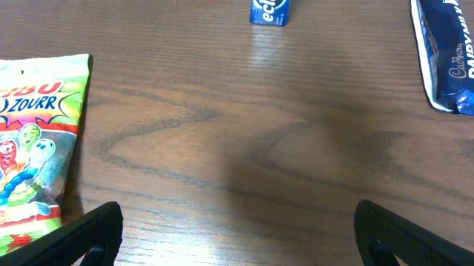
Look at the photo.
### Measuring each object's horizontal distance from the right edge of the image, which is farther, the candy packet seen at (43, 82) or the dark blue chocolate bar wrapper seen at (441, 32)?
The candy packet.

### To push the candy packet seen at (43, 82) closer to the dark blue chocolate bar wrapper seen at (441, 32), which way in the camera image should the gripper shove it, right or left?
Right.

